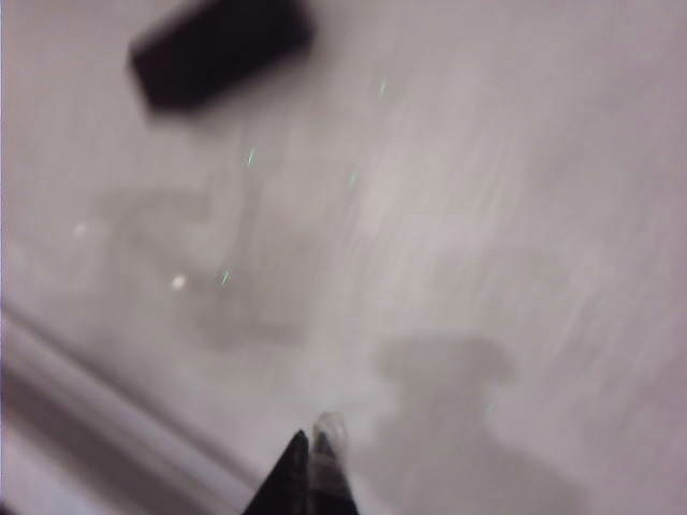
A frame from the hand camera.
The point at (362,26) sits 28.9 centimetres from the camera.
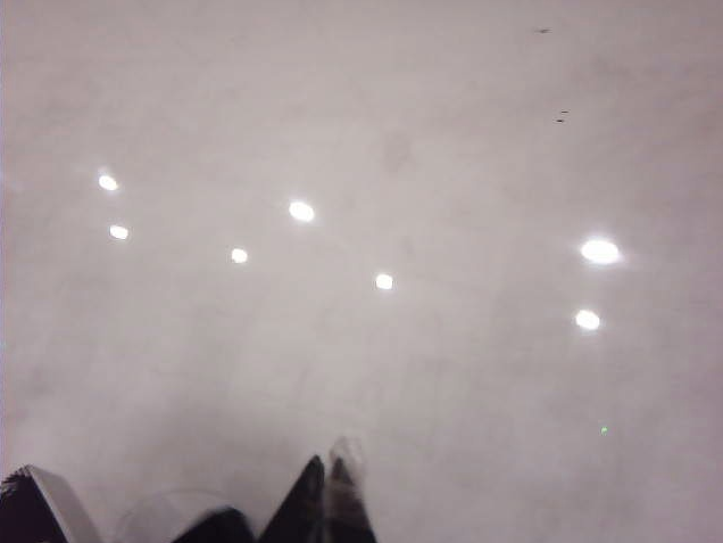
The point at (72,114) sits 45.3 centimetres from the camera.
